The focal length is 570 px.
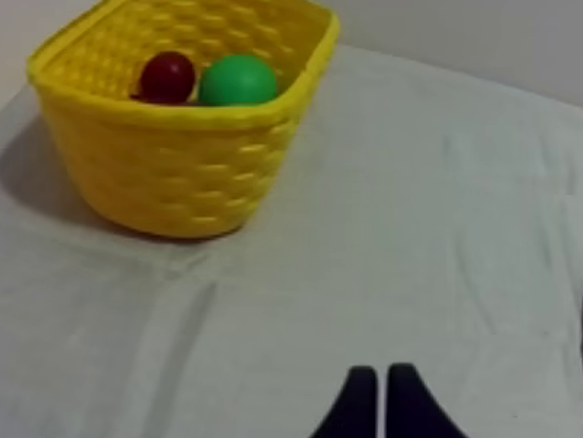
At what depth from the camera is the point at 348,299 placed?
1.140 feet

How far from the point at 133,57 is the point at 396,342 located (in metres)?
0.307

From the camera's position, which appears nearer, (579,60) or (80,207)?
(80,207)

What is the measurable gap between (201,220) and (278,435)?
13.9 cm

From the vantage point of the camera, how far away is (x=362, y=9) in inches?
23.84

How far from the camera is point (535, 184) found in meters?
0.458

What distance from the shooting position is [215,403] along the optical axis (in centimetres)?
28.0

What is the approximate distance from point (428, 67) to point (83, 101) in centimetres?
43.6

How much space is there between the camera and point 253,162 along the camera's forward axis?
1.049ft

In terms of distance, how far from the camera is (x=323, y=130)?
492 millimetres

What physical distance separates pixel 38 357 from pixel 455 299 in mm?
261

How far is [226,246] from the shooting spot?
0.371 metres

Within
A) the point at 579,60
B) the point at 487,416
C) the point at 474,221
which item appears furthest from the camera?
the point at 579,60

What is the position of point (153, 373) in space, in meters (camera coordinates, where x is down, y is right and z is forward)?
(0.082, -0.076, 0.291)

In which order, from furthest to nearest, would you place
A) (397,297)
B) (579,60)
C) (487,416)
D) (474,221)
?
(579,60), (474,221), (397,297), (487,416)

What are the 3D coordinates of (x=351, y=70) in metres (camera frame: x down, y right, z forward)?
(-0.159, 0.062, 0.587)

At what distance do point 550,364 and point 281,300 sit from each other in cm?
17.3

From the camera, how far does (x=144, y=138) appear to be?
292mm

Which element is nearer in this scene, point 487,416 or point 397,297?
point 487,416

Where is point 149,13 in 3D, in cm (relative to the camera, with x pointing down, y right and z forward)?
(-17.1, -12.3, 44.2)

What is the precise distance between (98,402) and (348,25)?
500mm

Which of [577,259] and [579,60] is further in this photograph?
[579,60]

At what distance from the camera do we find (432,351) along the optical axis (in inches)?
12.63
